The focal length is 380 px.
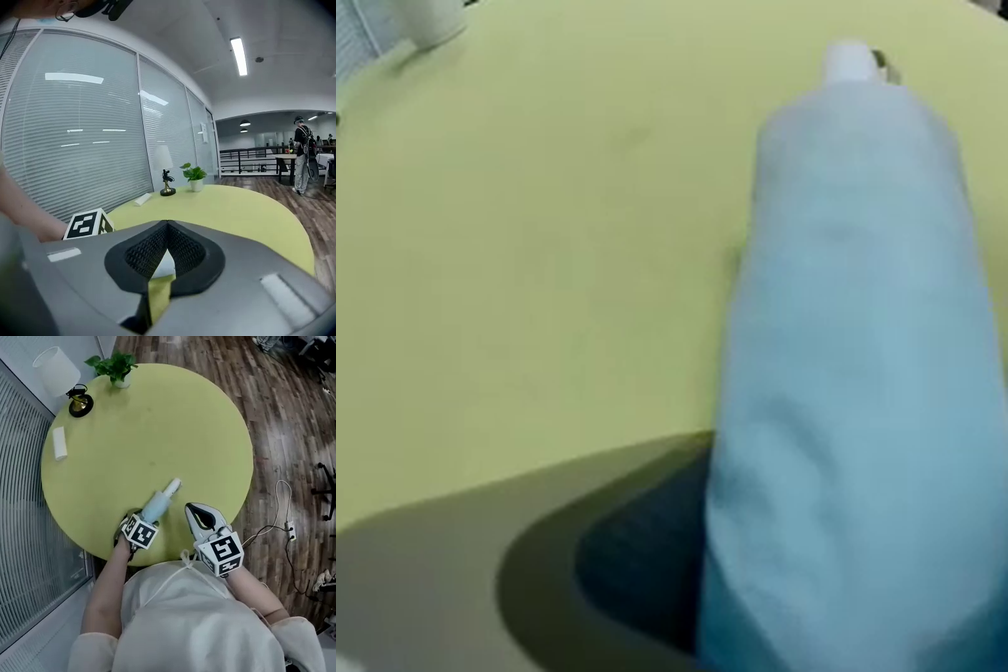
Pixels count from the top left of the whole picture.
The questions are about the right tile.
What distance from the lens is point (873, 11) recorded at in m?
0.256

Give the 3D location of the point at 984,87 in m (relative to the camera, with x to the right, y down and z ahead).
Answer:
(0.222, -0.187, 0.177)

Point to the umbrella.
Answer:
(850, 361)

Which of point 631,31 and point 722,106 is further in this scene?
point 631,31

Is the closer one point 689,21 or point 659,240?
point 659,240

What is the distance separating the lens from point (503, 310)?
192mm

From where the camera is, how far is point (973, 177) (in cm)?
15.0

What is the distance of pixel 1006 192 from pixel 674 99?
0.226 meters

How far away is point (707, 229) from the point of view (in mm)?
180

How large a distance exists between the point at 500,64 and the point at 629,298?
1.110 ft

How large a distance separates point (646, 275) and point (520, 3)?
559 mm

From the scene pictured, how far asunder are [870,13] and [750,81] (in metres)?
0.193

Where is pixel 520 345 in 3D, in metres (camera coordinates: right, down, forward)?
(-0.067, 0.006, 0.181)

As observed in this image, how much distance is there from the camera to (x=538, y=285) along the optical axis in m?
0.193

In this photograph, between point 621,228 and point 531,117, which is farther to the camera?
point 531,117

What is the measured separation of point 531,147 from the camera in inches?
9.82

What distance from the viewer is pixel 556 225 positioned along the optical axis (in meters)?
0.208

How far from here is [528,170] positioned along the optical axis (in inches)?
9.37
